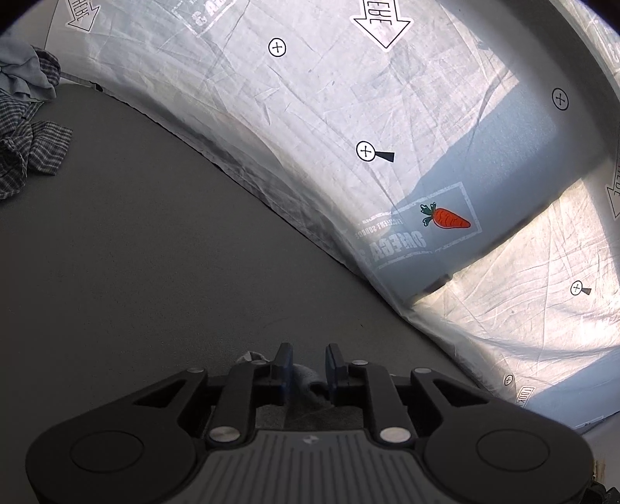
Euclidean distance the surface at (349, 354) to the surface at (236, 146): 0.336 metres
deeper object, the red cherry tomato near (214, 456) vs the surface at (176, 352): Can't see any red cherry tomato
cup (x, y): Can't see any cup
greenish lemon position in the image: Not in this picture
spatial distance the surface at (157, 204) to the surface at (427, 178): 0.332 metres
printed white sheet visible: 1
